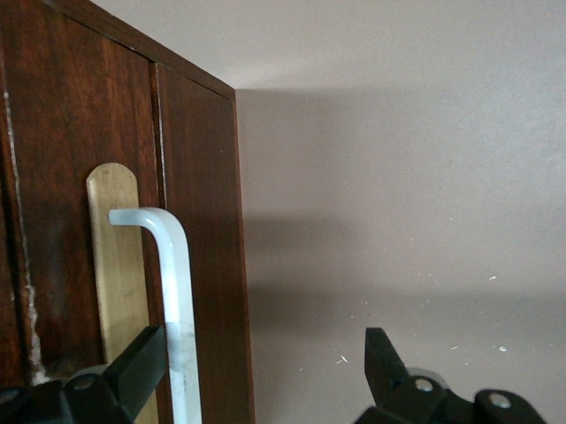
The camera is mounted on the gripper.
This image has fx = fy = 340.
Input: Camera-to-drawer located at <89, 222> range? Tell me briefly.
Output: The drawer located at <89, 222> sits about 14.6 cm away.
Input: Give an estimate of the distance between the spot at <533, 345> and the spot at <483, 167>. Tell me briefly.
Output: About 13.7 cm.
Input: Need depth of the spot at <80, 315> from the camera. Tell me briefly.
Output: Roughly 14.0 cm.
